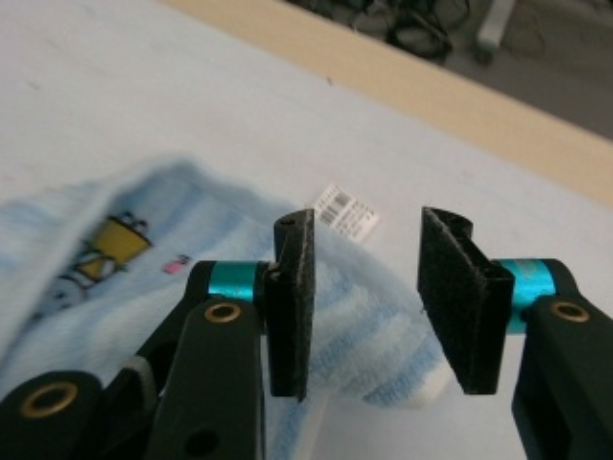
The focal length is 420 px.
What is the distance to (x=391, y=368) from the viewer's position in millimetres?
146

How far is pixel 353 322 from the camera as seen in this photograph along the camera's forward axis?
154mm

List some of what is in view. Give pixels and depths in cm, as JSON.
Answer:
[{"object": "white label", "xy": [347, 213], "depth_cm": 18.0}]

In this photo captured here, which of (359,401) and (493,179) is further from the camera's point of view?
(493,179)

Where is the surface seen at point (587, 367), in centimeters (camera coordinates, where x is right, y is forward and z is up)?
(3.6, 5.2, -1.8)

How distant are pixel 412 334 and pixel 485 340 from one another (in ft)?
0.28

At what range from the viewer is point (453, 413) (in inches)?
5.45

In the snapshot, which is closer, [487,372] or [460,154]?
[487,372]

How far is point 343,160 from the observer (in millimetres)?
196

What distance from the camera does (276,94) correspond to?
21.8 centimetres

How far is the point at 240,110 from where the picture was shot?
0.21 metres

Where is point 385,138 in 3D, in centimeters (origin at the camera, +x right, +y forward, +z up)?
(4.0, 20.5, 4.5)

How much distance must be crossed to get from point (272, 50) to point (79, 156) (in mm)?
119

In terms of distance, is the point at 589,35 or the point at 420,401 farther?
the point at 589,35

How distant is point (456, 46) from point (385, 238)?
4.456 ft

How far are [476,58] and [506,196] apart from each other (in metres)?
1.30

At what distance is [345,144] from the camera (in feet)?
0.66

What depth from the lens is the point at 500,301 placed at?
68 millimetres
